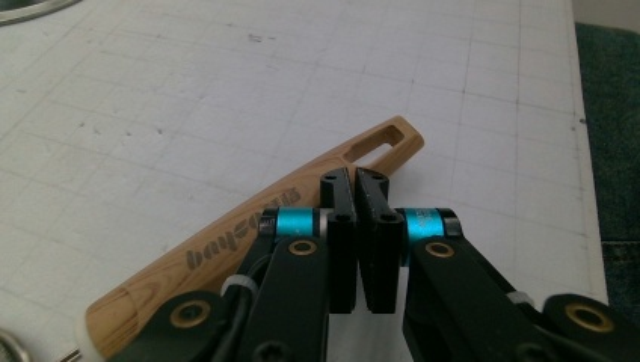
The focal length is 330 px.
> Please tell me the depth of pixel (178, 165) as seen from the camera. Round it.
14 centimetres
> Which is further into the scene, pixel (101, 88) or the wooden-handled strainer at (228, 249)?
pixel (101, 88)
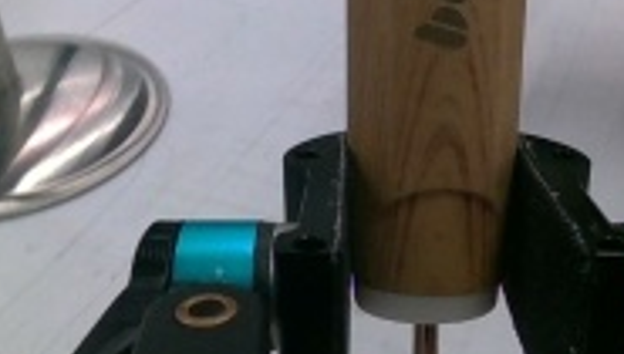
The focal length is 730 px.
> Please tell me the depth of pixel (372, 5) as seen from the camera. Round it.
8 centimetres
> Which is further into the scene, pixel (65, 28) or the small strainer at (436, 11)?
pixel (65, 28)
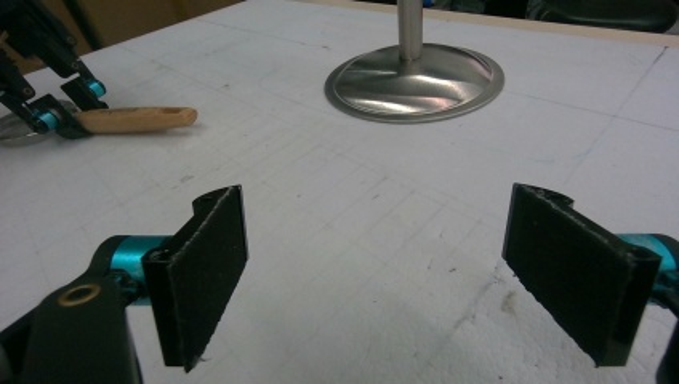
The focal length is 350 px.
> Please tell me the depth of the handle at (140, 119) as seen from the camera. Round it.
27 centimetres
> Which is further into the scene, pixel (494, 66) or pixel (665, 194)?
pixel (494, 66)
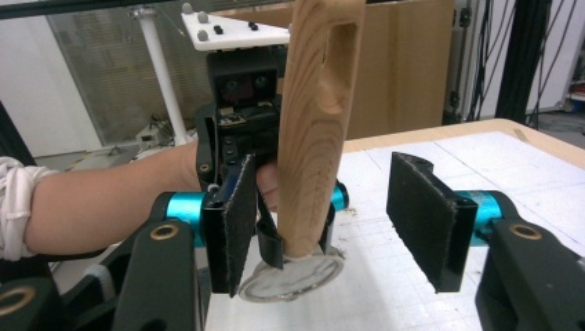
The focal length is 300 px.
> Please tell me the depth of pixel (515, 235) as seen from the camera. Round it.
7 centimetres
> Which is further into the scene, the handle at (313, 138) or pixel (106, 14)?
pixel (106, 14)
